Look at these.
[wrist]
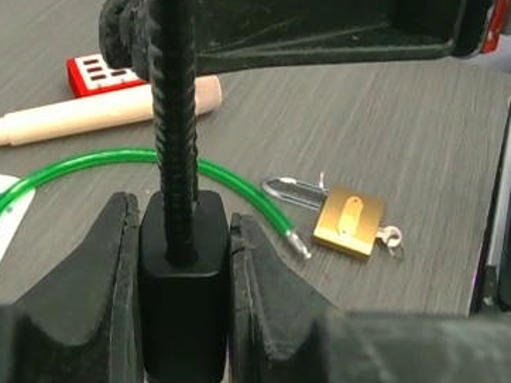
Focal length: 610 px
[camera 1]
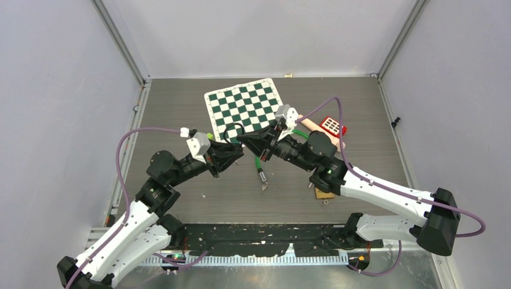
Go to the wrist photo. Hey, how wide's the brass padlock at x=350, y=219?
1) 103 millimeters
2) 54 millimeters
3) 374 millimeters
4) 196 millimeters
2
